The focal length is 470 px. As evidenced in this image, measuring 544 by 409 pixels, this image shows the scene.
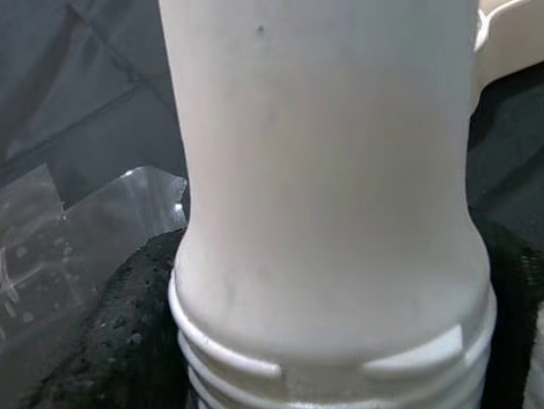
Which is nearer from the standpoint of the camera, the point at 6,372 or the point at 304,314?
the point at 304,314

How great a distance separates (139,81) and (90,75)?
0.146ft

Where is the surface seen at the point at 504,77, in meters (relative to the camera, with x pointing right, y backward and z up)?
(0.102, -0.203, 0.056)

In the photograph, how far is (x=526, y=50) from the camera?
0.190m

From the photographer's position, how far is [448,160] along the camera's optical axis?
5.7 centimetres

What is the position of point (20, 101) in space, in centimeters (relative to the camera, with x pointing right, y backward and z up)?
(-16.8, -31.8, 6.9)

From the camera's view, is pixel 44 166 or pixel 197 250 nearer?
pixel 197 250

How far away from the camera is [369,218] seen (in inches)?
2.18

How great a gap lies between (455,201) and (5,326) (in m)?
0.195

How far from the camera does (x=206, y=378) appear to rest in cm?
6.4

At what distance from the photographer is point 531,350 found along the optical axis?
0.060 metres

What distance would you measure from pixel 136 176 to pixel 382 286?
0.632 ft

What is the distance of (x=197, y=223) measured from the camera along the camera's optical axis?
0.065 metres

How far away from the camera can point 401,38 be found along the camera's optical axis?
2.04 inches

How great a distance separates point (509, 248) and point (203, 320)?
0.046 meters

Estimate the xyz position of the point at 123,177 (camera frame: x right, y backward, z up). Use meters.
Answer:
(-0.073, -0.234, 0.013)

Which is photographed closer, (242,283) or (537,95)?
(242,283)

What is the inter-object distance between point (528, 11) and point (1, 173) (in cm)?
27.4

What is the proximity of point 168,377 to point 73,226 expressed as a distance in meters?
0.171

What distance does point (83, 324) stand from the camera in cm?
6.5

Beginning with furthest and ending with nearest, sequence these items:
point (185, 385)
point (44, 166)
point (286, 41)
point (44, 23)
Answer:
point (44, 23)
point (44, 166)
point (185, 385)
point (286, 41)

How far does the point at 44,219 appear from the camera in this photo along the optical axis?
0.230 m

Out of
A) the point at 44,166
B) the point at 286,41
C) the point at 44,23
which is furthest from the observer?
the point at 44,23
